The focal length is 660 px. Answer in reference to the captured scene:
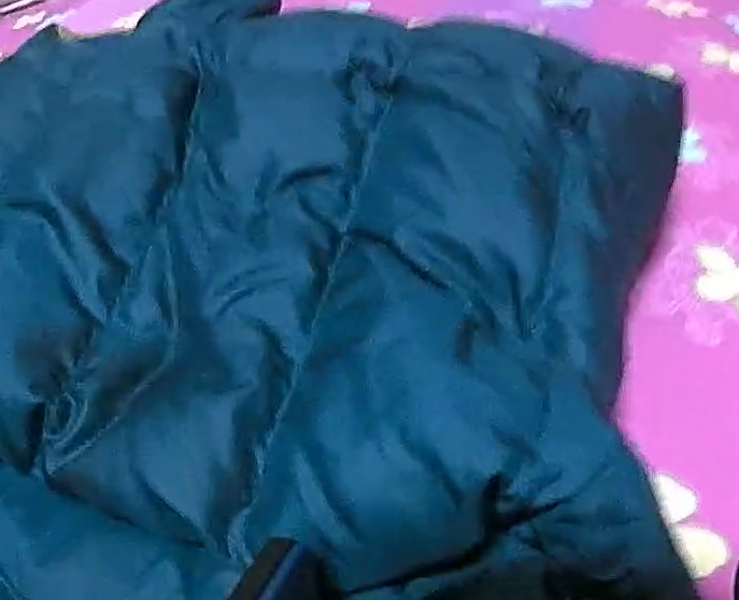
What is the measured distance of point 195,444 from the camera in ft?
0.44

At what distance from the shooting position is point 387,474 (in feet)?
0.40

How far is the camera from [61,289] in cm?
16.1

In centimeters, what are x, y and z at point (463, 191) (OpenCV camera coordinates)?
(2.2, -2.6, 15.8)

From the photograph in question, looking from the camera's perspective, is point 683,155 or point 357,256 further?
point 683,155

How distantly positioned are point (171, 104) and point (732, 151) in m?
0.24

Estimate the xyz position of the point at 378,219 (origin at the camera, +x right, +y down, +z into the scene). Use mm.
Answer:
(2, -19, 159)

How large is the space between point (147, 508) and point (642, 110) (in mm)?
179

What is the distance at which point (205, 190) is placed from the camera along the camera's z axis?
17.8 centimetres

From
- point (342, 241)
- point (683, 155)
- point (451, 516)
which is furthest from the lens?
point (683, 155)

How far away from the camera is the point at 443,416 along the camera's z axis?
4.86 inches

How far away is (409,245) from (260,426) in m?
0.05

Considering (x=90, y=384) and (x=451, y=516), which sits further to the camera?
(x=90, y=384)

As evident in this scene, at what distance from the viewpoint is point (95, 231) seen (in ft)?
0.56

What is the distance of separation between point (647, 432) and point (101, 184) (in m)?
0.17

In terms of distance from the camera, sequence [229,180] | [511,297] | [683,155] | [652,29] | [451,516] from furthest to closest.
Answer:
[652,29], [683,155], [229,180], [511,297], [451,516]

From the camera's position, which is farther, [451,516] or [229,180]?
[229,180]

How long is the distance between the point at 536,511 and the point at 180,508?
0.246 feet

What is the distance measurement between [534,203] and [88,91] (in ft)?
0.51

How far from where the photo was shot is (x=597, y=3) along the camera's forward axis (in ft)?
1.36

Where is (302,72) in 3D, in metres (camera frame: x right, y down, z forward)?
(-0.023, -0.071, 0.198)

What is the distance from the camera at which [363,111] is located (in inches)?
7.25

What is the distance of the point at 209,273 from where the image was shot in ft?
0.52
